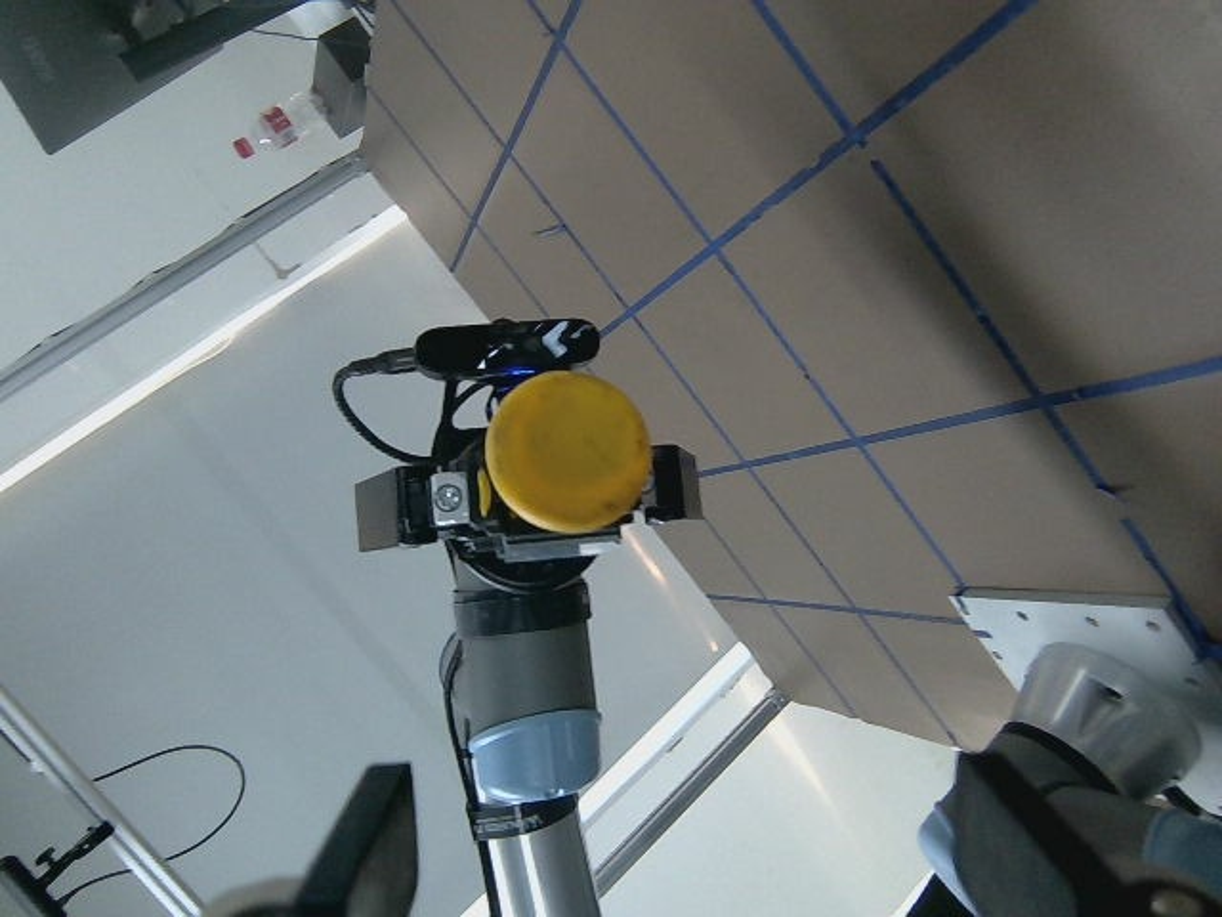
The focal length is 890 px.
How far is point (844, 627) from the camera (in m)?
1.189
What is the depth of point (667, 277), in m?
0.956
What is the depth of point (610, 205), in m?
0.953
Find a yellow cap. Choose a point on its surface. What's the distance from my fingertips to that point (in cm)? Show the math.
Where the fingertips would meet: pixel (680, 778), depth ≈ 16.0 cm
Yellow cap: pixel (566, 447), depth ≈ 30.0 cm
Ahead = object depth - fingertip depth = 30.0 - 16.0 = 14.0 cm
Right of the fingertips ≈ -2.8 cm
Down from the fingertips ≈ -6.1 cm
Total distance = √(ahead² + right² + down²) = √(14.0² + (-2.8)² + (-6.1)²) = 15.5 cm
